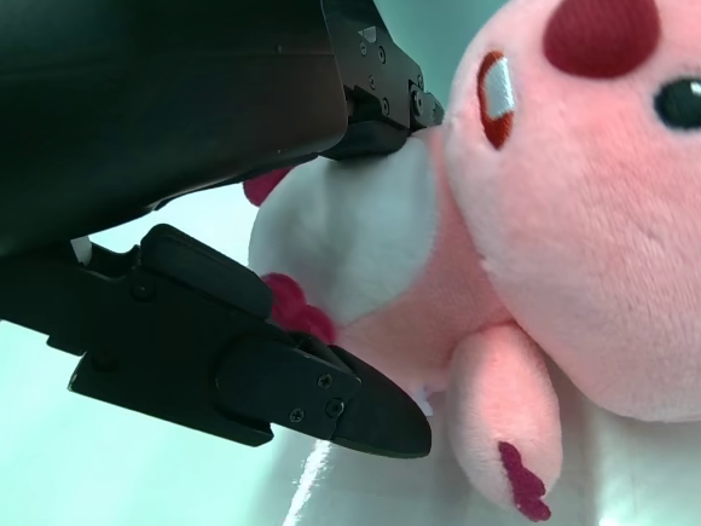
Figure out whether the point at (307, 463) or the point at (81, 285) is nearer the camera. Answer in JSON. Answer: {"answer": "point at (81, 285)"}
Give me the range from the camera to the point at (96, 173). [millimetres] Answer in JSON. Answer: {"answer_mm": 61}
Depth of the point at (93, 324) from the viewer? [millimetres] Answer in JSON. Answer: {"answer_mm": 75}
How far is the point at (100, 347) from me, looking through this camera? [millimetres] Answer in JSON. Answer: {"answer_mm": 76}
What distance separates the point at (115, 172) from the camera? [millimetres] Answer in JSON. Answer: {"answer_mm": 62}
Report the point-to-point distance between the point at (307, 463) and the point at (115, 172). [millimetres] Answer in JSON. Answer: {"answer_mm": 139}
